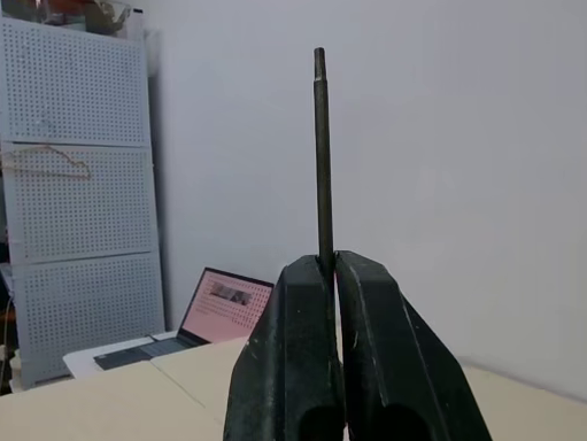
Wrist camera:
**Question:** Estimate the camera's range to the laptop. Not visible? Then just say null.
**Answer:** 120 centimeters

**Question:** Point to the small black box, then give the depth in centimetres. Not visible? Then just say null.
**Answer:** null

